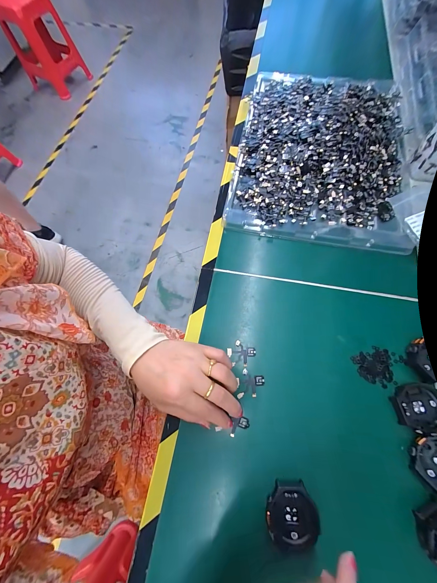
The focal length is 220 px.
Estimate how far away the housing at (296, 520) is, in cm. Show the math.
Endpoints: (292, 479), (292, 552)
True span ≈ 7.3 cm
Apparent span = 552 - 479 = 73 px
Depth = focal length · true span / apparent span = 220 · 7.3 / 73 = 22.0 cm
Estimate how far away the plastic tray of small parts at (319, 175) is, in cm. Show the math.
Endpoints: (234, 165), (402, 165)
True span ≈ 28.9 cm
Apparent span = 402 - 234 = 168 px
Depth = focal length · true span / apparent span = 220 · 28.9 / 168 = 37.8 cm
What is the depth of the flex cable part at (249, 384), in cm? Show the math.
Endpoints: (243, 370), (243, 397)
True span ≈ 3.3 cm
Apparent span = 397 - 370 = 27 px
Depth = focal length · true span / apparent span = 220 · 3.3 / 27 = 26.9 cm
